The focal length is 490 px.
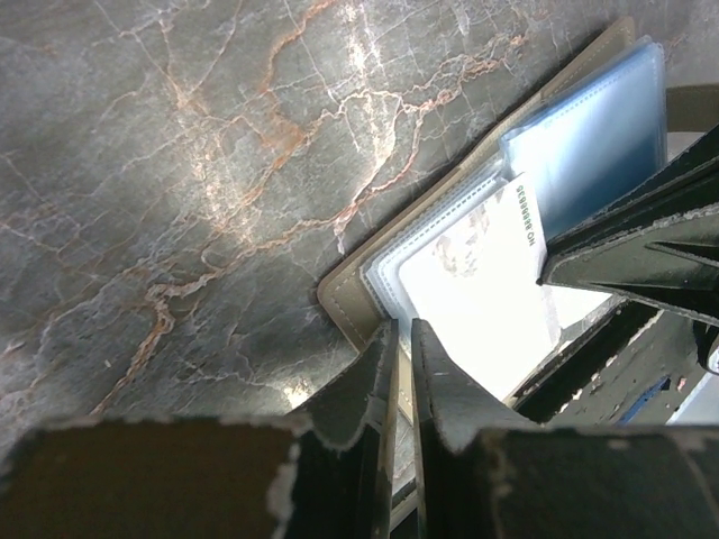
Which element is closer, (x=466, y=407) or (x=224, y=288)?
(x=466, y=407)

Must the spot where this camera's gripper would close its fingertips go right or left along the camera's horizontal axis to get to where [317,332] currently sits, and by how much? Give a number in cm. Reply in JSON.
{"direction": "left", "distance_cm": 2.5}

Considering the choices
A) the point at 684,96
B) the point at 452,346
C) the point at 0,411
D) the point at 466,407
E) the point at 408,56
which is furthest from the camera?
the point at 684,96

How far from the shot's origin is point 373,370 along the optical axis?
101mm

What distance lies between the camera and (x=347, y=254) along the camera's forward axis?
13.9 cm

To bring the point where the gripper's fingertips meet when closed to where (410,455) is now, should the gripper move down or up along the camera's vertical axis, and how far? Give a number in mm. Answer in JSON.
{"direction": "down", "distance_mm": 50}

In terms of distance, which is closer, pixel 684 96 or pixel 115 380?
pixel 115 380

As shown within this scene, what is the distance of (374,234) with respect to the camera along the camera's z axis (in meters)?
0.142

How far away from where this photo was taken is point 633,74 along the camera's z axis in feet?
0.520

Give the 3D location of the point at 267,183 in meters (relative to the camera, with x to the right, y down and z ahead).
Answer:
(-0.021, -0.021, 0.119)

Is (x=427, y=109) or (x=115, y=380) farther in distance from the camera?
(x=427, y=109)

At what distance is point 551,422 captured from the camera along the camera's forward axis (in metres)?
0.238

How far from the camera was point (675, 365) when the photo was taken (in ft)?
1.044

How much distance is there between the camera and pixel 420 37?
0.430 ft

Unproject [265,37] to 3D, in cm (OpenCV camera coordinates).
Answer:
(-2.0, -5.1, 10.9)

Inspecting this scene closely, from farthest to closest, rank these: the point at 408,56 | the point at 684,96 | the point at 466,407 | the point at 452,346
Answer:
1. the point at 684,96
2. the point at 452,346
3. the point at 408,56
4. the point at 466,407

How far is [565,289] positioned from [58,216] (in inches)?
6.46

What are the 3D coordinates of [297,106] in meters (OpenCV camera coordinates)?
(-0.014, -0.039, 0.117)

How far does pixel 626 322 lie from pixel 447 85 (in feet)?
0.675

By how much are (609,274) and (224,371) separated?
13.1 cm

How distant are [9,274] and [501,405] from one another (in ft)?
0.302

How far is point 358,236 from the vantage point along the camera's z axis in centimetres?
13.9

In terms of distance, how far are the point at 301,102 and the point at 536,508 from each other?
0.107 m

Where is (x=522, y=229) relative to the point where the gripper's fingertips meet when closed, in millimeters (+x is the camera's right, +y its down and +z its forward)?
(41, -32, 11)

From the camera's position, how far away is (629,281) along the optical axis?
16.7 cm

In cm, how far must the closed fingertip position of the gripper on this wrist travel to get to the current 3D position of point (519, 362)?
6.0
